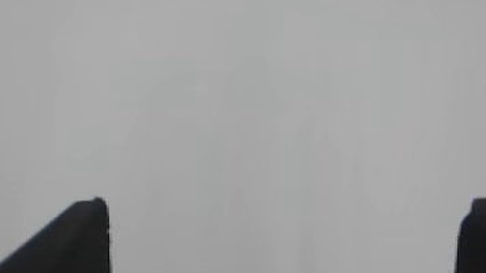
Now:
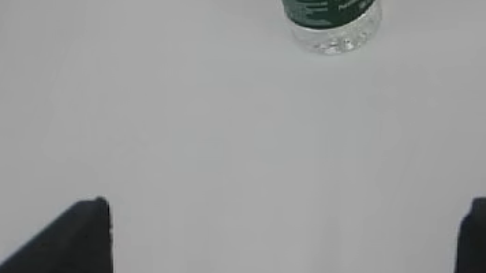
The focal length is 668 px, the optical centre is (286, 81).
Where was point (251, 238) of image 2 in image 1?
[21, 22]
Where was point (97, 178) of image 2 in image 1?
out of view
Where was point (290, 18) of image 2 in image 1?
out of view
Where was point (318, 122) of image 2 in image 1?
out of view
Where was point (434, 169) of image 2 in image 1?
out of view
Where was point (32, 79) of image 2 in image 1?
out of view
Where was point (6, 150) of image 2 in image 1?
out of view
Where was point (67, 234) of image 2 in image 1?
on the gripper
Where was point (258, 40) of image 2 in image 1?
out of view
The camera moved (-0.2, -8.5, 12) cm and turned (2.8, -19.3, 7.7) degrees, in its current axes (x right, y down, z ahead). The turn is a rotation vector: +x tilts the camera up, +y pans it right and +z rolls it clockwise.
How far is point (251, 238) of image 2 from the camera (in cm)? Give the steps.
Same point in image 1: (21, 22)
Lens distortion: small
Without the rotation = (21, 22) rotated by (-2.8, 19.3, -7.7) degrees = (256, 77)
Parallax in y = 77 - 238 = -161 px
Pixels from centre = 77 - 81 = -4 px
Depth = (focal length * move down - pixels from centre * move ahead) / parallax = (668 * (-8.5) - (-4) * 12) / (-161) = (-5678 - (-48)) / (-161) = -5630 / (-161) = 35.0 cm
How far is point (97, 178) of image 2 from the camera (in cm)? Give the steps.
Same point in image 1: out of view, so can't triangulate
Depth by eye: about 39.5 cm
